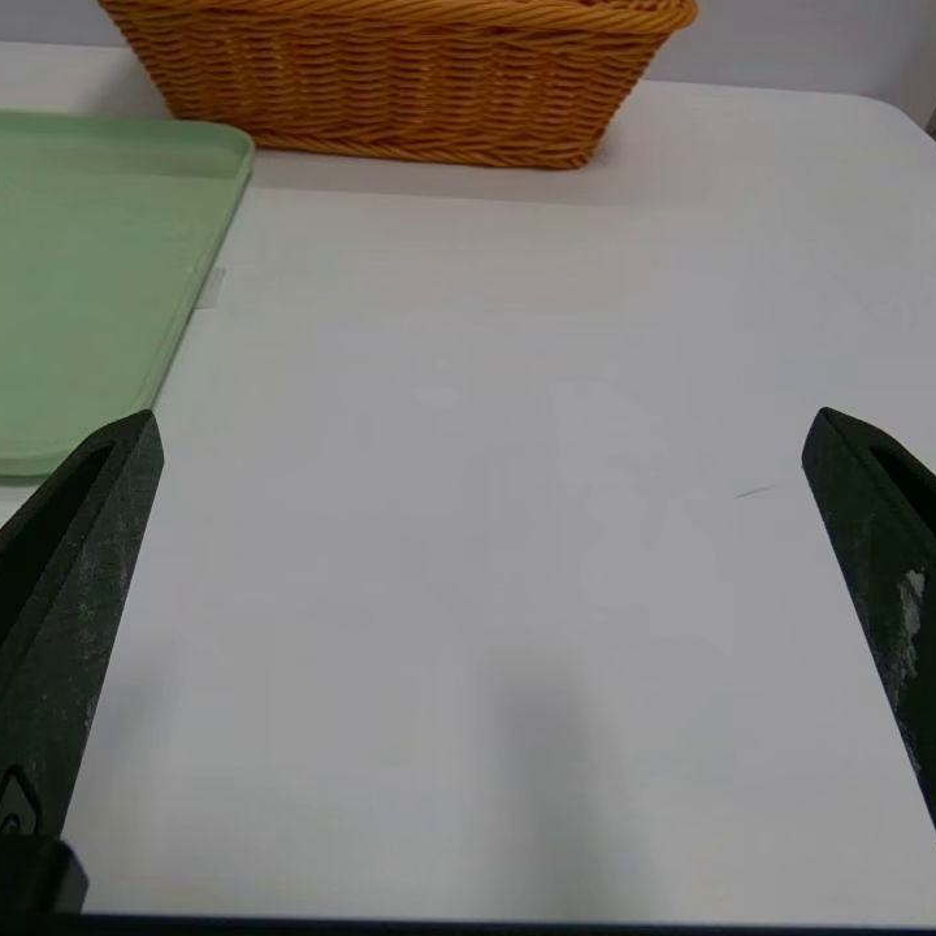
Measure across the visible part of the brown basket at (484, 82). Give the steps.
Real size ≈ 23.7 cm
Opposite edges: (155, 83), (633, 83)
Apparent size = 633 - 155 = 478 px
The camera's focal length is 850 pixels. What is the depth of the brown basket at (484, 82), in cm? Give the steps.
Depth = focal length * real size / apparent size = 850 * 23.7 / 478 = 42.1 cm
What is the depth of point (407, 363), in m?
0.31
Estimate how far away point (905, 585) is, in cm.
9.2
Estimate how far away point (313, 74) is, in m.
0.41
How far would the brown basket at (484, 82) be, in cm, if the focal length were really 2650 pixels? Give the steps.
Depth = focal length * real size / apparent size = 2650 * 23.7 / 478 = 131.4 cm
